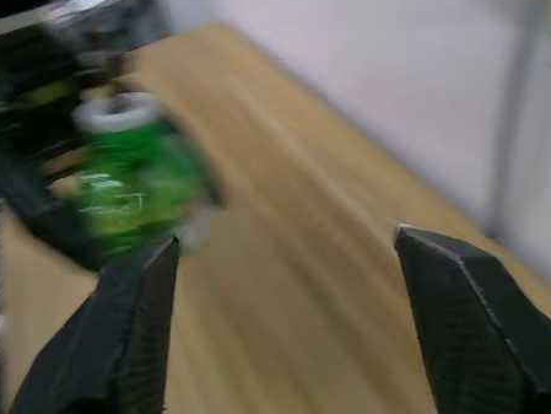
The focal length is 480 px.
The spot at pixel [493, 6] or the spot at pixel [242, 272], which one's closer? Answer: spot at pixel [493, 6]
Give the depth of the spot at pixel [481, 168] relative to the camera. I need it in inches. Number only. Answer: 11.6
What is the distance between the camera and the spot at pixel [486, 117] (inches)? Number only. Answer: 10.7
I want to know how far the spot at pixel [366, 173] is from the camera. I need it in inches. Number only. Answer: 13.0
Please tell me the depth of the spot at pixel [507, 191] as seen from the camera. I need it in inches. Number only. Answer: 11.2
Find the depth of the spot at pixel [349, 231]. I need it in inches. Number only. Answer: 11.7
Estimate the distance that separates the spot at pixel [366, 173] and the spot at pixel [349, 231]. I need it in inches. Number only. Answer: 2.0
